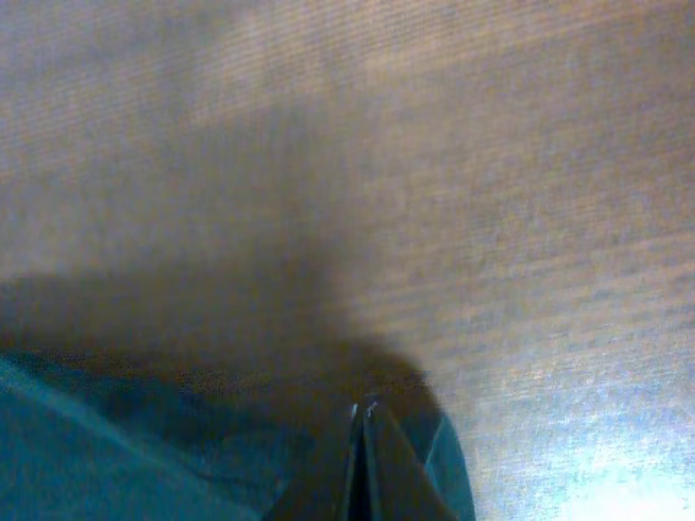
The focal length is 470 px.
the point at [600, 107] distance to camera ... 152 mm
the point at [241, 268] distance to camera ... 167 mm
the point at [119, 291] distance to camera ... 173 mm
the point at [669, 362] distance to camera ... 143 mm
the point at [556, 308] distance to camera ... 150 mm
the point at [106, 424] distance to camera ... 167 mm
